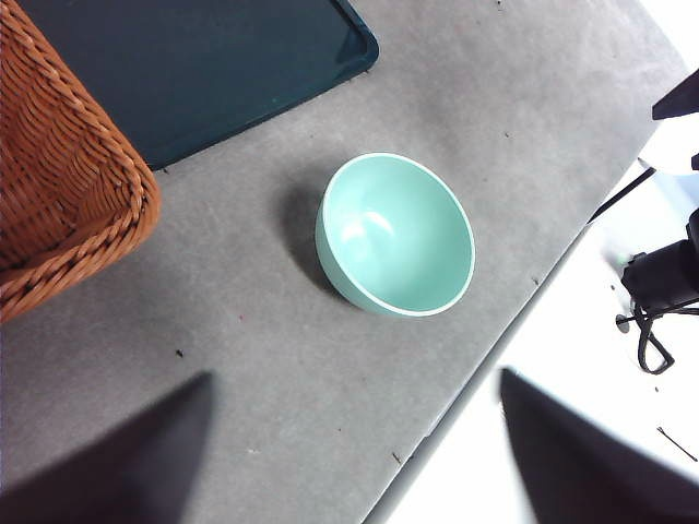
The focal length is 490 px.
claw alignment to the brown wicker basket @ (79,193): left: 15.5 centimetres, then up: 1.0 centimetres
fingertips to the brown wicker basket @ (79,193) along approach axis: 16.7 centimetres
left or right the bowl @ (394,237): right
end effector to the bowl @ (394,237) axial: 26.9 centimetres
